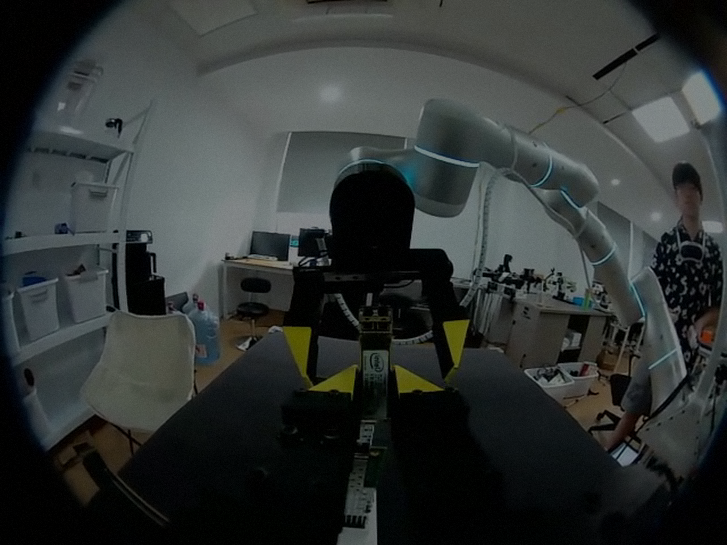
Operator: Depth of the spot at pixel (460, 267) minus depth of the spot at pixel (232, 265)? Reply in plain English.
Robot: Roughly 61 centimeters farther from the camera.
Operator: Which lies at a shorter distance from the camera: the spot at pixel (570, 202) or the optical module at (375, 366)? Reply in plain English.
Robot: The nearer one is the optical module at (375, 366).
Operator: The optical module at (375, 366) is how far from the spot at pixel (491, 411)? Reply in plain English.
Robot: Approximately 39 centimeters.
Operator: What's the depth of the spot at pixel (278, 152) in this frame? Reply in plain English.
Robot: That's 290 centimeters.
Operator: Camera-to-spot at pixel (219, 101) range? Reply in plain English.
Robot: About 161 centimeters.
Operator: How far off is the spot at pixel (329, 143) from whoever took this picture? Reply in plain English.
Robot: Roughly 285 centimeters from the viewpoint.
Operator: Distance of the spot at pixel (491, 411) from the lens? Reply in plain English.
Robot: Roughly 35 centimeters.
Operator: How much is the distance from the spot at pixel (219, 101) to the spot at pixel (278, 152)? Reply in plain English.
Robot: About 133 centimeters apart.
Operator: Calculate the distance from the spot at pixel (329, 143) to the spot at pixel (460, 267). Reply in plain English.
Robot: Approximately 241 centimeters.
